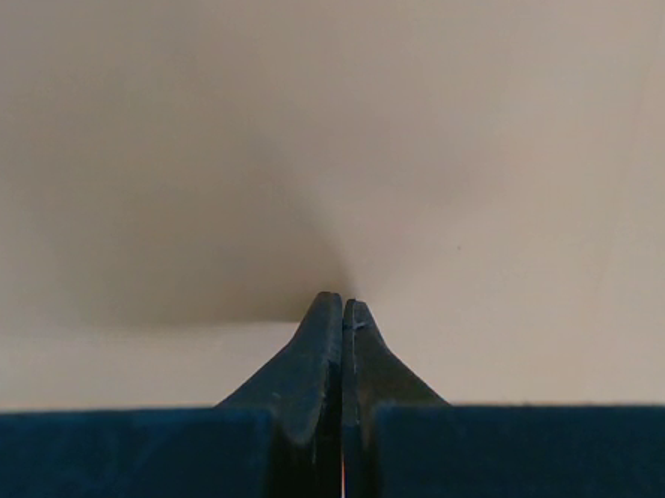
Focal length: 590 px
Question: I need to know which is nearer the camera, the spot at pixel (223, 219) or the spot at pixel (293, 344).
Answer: spot at pixel (293, 344)

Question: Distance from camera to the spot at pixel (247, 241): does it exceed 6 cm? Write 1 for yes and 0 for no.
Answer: 1

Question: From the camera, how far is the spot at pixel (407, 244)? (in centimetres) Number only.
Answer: 15.3

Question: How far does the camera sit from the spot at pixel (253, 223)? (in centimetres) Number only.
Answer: 13.7

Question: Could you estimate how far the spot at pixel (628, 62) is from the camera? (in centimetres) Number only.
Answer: 15.6

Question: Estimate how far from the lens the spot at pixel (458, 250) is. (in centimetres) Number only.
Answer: 15.9

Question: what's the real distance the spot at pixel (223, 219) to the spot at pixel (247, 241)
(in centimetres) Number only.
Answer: 0.8

